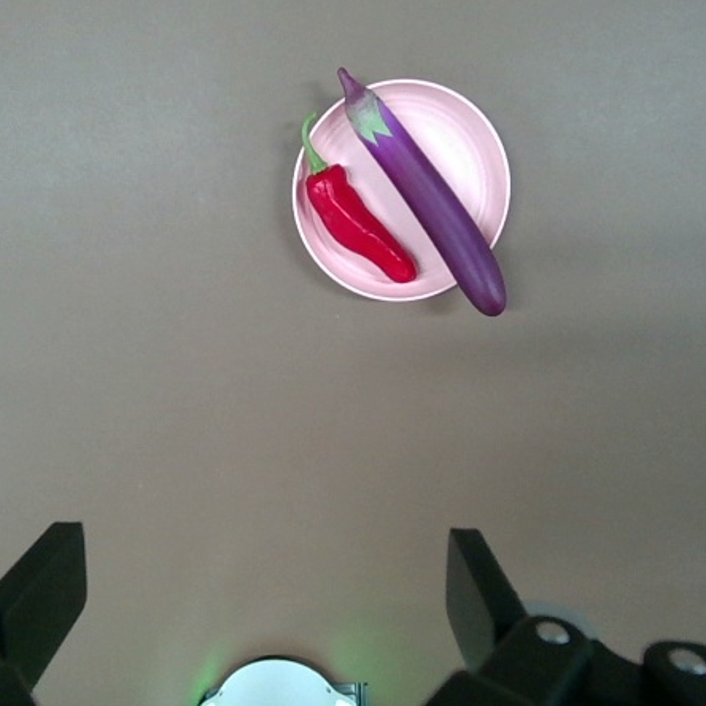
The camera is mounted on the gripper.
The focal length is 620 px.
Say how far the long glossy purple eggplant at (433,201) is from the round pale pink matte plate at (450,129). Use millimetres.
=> approximately 89 millimetres
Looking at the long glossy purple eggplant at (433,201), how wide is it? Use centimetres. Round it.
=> approximately 4 centimetres
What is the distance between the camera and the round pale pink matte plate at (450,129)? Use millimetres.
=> approximately 565 millimetres
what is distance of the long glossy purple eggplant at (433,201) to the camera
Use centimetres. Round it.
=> approximately 52 centimetres
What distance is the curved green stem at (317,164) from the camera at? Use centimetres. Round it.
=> approximately 55 centimetres
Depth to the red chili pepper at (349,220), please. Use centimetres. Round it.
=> approximately 55 centimetres
